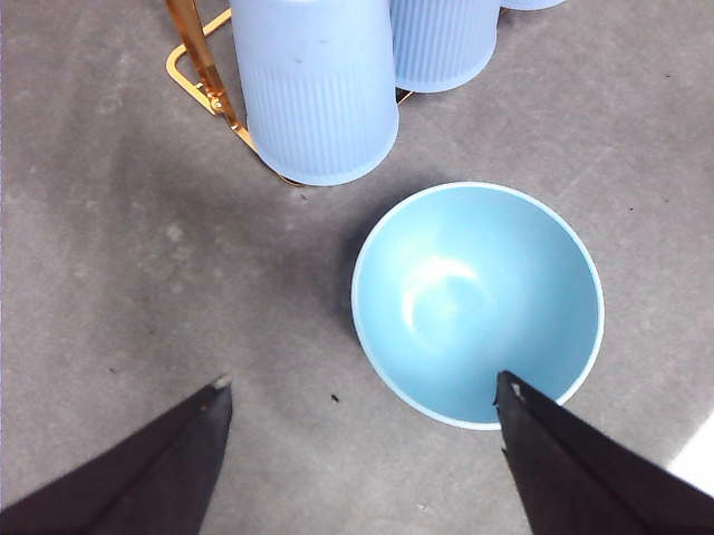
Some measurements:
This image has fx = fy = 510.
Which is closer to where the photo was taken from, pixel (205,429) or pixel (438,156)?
pixel (205,429)

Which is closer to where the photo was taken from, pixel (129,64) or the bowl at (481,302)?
the bowl at (481,302)

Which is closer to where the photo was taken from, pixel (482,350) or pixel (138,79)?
pixel (482,350)

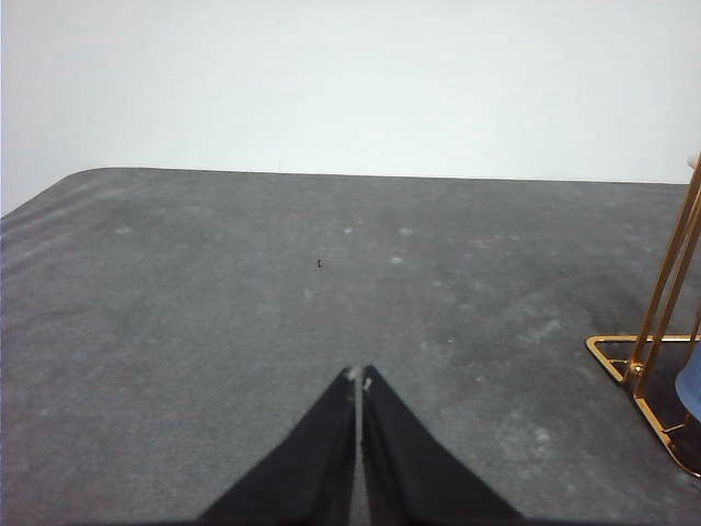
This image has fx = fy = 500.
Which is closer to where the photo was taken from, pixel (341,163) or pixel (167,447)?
pixel (167,447)

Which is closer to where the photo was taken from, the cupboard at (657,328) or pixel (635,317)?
the cupboard at (657,328)

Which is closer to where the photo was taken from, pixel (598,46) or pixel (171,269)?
pixel (171,269)

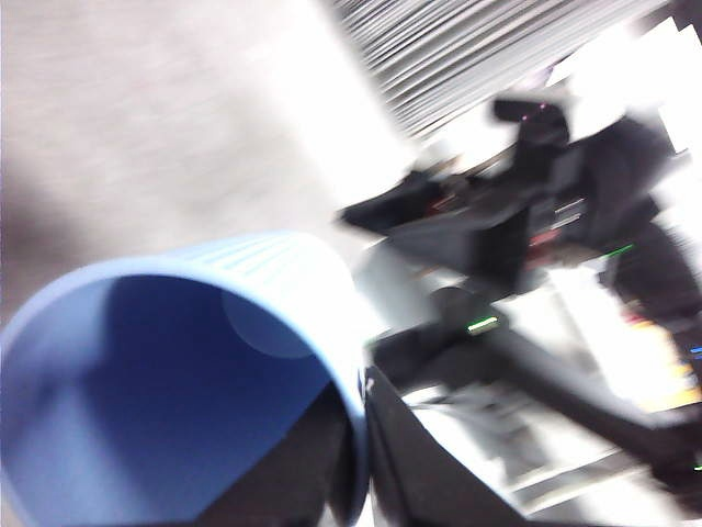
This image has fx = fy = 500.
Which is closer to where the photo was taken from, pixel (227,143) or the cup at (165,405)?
the cup at (165,405)

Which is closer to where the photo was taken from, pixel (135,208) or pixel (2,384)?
pixel (2,384)

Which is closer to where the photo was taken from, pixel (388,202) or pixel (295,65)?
pixel (388,202)

